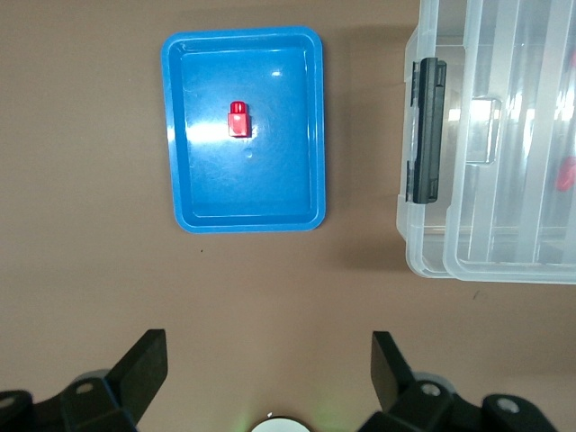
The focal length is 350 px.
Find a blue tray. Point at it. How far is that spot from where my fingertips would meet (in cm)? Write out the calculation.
Where the fingertips would meet: at (268, 351), depth ≈ 16.4 cm
Blue tray: at (258, 182), depth ≈ 62.3 cm
Forward = object depth - fingertip depth = 62.3 - 16.4 = 45.9 cm
Right of the fingertips ≈ -4.7 cm
Down from the fingertips ≈ -12.9 cm
Distance = √(forward² + right² + down²) = √(45.9² + (-4.7)² + (-12.9)²) = 47.9 cm
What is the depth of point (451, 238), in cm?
44.6
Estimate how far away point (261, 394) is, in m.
0.699
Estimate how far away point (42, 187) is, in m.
0.634
